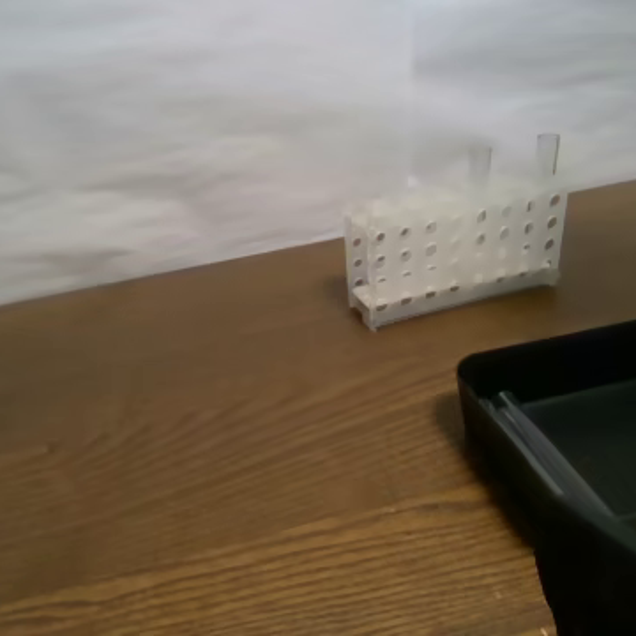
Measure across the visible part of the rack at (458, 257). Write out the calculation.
Real span ≈ 18.5 cm
Opposite edges: (345, 261), (566, 205)
Span in the image = √((566 − 345)² + (261 − 205)²) = 228 px
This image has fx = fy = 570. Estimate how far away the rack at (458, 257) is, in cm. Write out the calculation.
Distance from the camera = focal length × real span / span in the image = 570 × 18.5 / 228 = 46.2 cm
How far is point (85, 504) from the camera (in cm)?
35.1
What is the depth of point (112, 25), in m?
0.520
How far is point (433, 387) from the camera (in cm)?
40.4
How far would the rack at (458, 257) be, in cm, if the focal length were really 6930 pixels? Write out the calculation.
Distance from the camera = focal length × real span / span in the image = 6930 × 18.5 / 228 = 562.3 cm
